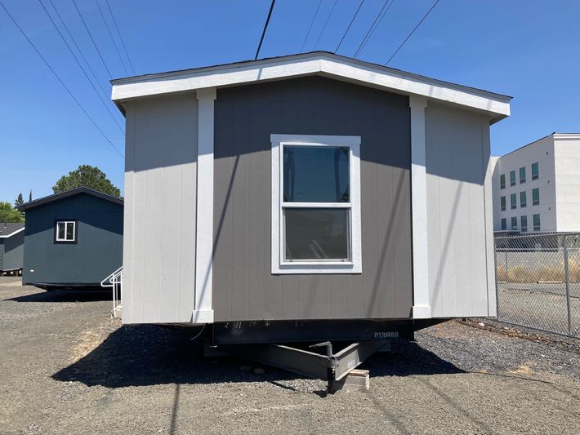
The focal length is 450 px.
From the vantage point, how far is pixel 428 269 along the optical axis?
15.7 feet

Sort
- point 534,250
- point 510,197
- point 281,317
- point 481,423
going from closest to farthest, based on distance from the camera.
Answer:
point 481,423 → point 281,317 → point 534,250 → point 510,197

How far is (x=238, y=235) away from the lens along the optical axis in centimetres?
462

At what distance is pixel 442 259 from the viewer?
482cm

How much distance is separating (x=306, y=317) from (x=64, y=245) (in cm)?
994

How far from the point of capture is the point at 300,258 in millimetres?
4676

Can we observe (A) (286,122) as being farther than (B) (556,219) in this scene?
No

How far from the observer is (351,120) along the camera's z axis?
4831 millimetres

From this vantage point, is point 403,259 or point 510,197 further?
point 510,197

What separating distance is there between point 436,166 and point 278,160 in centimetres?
173

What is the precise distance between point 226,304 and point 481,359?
10.9 feet

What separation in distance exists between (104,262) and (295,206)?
9236mm

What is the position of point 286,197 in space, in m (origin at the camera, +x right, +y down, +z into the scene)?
(-0.04, -0.20, 4.70)

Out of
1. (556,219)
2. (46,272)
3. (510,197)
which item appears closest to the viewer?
(46,272)

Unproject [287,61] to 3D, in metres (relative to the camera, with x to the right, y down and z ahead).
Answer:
(-0.03, -1.61, 4.67)

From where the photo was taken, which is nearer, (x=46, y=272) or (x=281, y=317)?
(x=281, y=317)

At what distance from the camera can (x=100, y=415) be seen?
3.76 meters

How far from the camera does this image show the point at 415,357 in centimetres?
571

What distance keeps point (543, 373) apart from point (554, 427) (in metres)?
1.72

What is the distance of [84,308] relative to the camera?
1086cm

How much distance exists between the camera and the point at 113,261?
1229 cm

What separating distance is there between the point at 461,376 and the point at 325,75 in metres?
3.52

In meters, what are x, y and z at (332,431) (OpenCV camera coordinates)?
(0.32, 1.61, 3.38)
